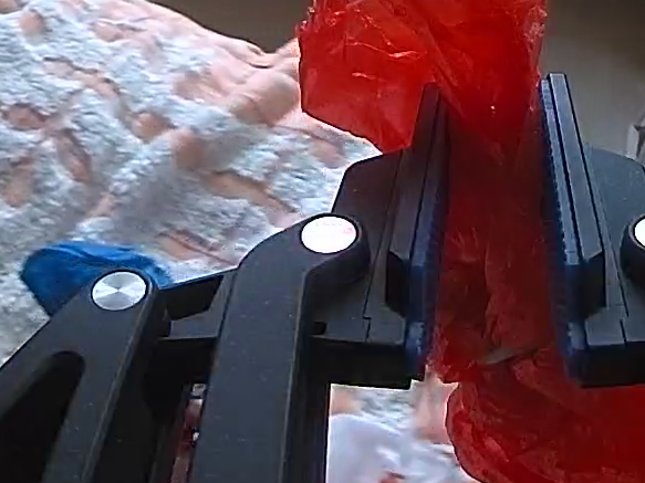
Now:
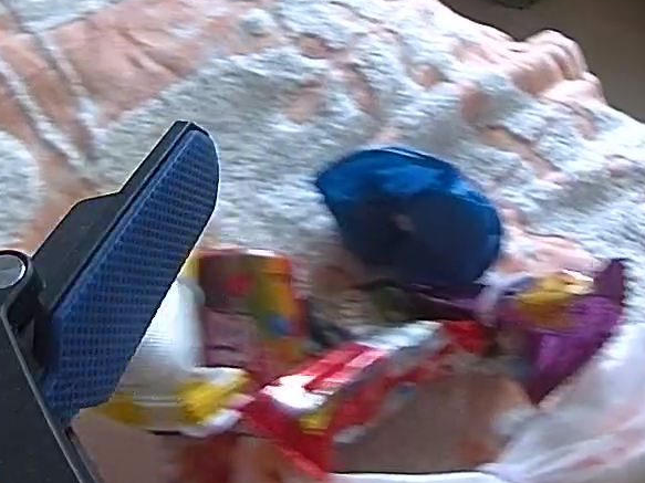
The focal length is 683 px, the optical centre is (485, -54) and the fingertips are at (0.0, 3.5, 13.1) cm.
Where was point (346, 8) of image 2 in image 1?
[62, 63]
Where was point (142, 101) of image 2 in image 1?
out of view
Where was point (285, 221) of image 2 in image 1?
[13, 314]
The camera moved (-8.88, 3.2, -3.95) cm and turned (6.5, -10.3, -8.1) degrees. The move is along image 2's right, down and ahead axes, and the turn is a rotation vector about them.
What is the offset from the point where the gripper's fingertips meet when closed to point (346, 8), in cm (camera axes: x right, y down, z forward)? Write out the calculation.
Same point in image 1: (62, 63)
Lens distortion: too large to triangulate
Estimated depth ~ 34.8 cm
Right of the camera = (x - centre x) * depth / focal length = (346 - 485) * 34.8 / 683 = -7.1 cm
Down from the camera = (y - centre y) * depth / focal length = (8 - (-54)) * 34.8 / 683 = 3.2 cm
Offset = (right, down, depth) - fingertips = (-7.1, 3.2, 34.8) - (0.0, 3.5, 13.1) = (-7.1, -0.3, 21.7) cm
Between the fingers? no
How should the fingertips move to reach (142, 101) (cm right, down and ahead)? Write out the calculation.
Same point in image 1: out of view, so can't triangulate
Estimated depth ~ 24.7 cm
Right of the camera ~ -13.9 cm
Down from the camera ~ 6.3 cm
Offset = (right, down, depth) - fingertips = (-13.9, 6.3, 24.7) - (0.0, 3.5, 13.1) = (-13.9, 2.8, 11.6) cm
Between the fingers? no
